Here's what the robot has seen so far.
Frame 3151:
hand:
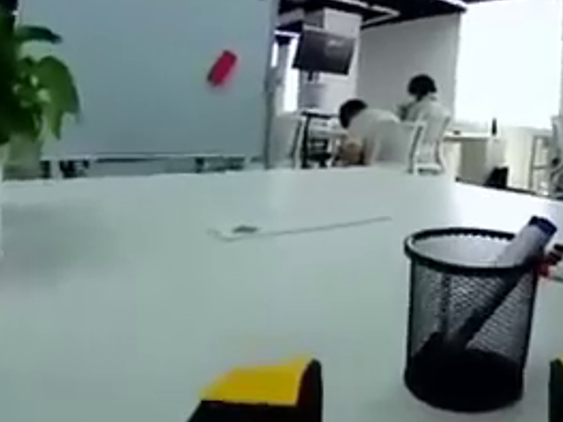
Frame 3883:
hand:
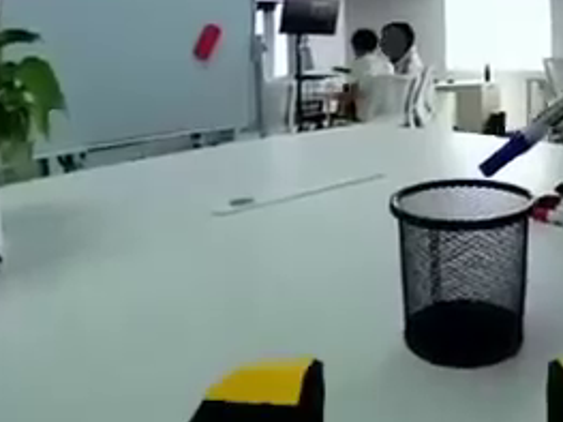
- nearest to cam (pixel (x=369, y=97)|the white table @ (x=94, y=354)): the white table @ (x=94, y=354)
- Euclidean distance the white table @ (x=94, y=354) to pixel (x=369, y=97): 3.067 meters
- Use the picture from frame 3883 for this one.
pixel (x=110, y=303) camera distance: 0.399 meters
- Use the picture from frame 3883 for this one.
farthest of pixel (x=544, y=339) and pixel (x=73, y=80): pixel (x=73, y=80)
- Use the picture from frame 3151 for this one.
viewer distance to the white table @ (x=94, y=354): 0.321 meters
